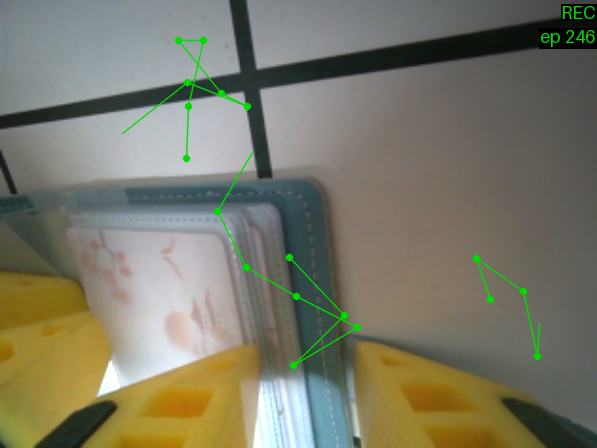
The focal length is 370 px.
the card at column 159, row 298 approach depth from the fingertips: 1.3 centimeters
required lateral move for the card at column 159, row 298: left
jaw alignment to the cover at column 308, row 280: 0.0 centimeters to the right, 2.3 centimeters up
